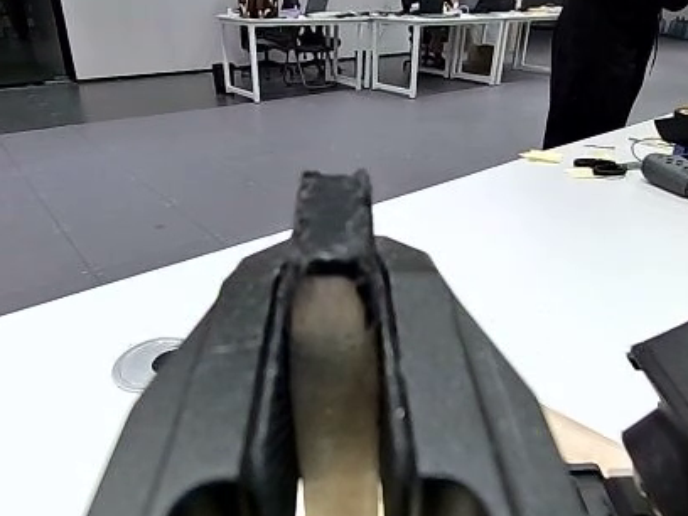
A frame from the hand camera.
The z-distance from the camera to pixel (311, 410) is 7 cm.
The distance separating pixel (294, 402) and pixel (478, 378) is roughly 3 cm.
Between pixel (478, 378) and pixel (155, 333), the lens is nearest to pixel (478, 378).
From the viewpoint of this photo, pixel (471, 341) is 7 cm away.
